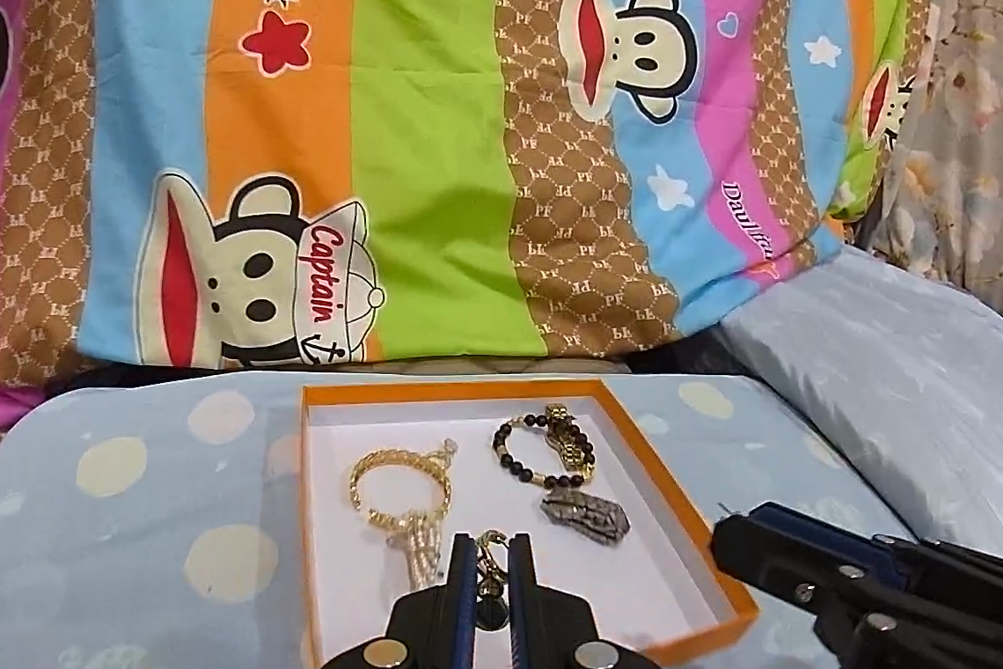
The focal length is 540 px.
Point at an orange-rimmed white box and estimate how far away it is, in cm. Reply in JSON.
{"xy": [659, 597], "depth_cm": 27.3}
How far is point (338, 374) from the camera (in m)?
0.396
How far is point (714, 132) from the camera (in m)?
0.598
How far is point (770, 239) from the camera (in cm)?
60.6
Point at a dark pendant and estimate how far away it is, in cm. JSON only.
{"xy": [576, 510], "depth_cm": 30.1}
